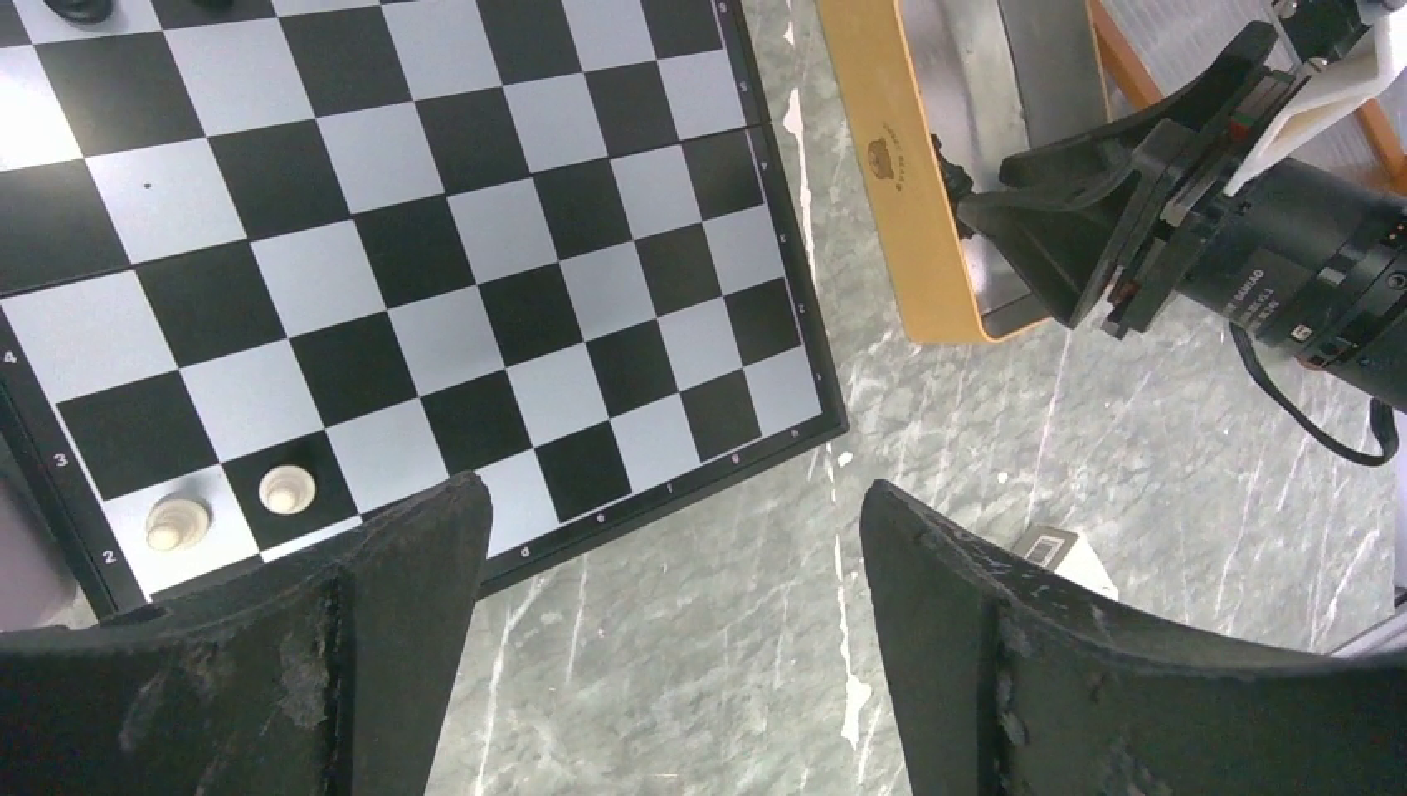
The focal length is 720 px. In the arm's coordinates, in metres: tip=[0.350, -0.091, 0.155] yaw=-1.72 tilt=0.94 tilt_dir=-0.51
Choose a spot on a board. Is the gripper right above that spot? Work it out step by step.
Board: at (402, 256)
Spot straight below the gripper: (530, 437)
Offset right in the picture ≈ -0.044 m
Offset up in the picture ≈ 0.064 m
Picture right, in the arm's axes = (cos(yaw), sin(yaw)) = (cos(-1.72), sin(-1.72)) = (-0.149, -0.989)
Picture up, in the arm's axes = (-sin(yaw), cos(yaw)) = (0.989, -0.149)
Move = offset right × picture right + offset up × picture up = -0.044 × (-0.149, -0.989) + 0.064 × (0.989, -0.149) = (0.070, 0.034) m
New position = tip + move = (0.350, -0.091) + (0.070, 0.034) = (0.420, -0.057) m
Length of the move = √(0.070² + 0.034²) = 0.078 m
Lined up (within 0.02 m)? 0.078 ≥ 0.02, so no
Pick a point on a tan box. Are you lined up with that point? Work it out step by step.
Tan box: at (1027, 50)
Spot straight below the gripper: (530, 437)
Offset right in the picture ≈ 0.258 m
Offset up in the picture ≈ 0.198 m
Picture right, in the arm's axes = (cos(yaw), sin(yaw)) = (cos(-1.72), sin(-1.72)) = (-0.149, -0.989)
Picture up, in the arm's axes = (-sin(yaw), cos(yaw)) = (0.989, -0.149)
Move = offset right × picture right + offset up × picture up = 0.258 × (-0.149, -0.989) + 0.198 × (0.989, -0.149) = (0.157, -0.285) m
New position = tip + move = (0.350, -0.091) + (0.157, -0.285) = (0.507, -0.376) m
Length of the move = √(0.157² + (-0.285)²) = 0.325 m
Lined up (within 0.02 m)? 0.325 ≥ 0.02, so no
